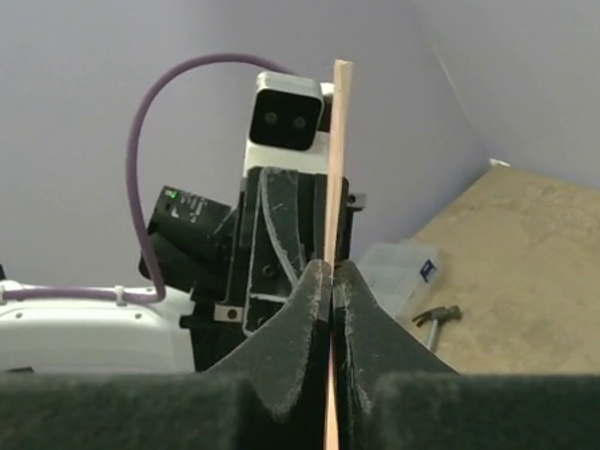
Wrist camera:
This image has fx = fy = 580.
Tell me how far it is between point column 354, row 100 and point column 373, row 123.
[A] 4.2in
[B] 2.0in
B

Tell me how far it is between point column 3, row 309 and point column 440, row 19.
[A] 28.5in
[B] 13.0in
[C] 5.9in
A

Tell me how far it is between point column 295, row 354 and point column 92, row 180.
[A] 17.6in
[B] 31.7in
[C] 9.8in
B

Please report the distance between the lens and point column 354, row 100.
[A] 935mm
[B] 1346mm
A

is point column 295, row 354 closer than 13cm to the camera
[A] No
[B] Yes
B

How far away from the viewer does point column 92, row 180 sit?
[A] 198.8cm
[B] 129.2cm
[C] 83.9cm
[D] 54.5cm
C

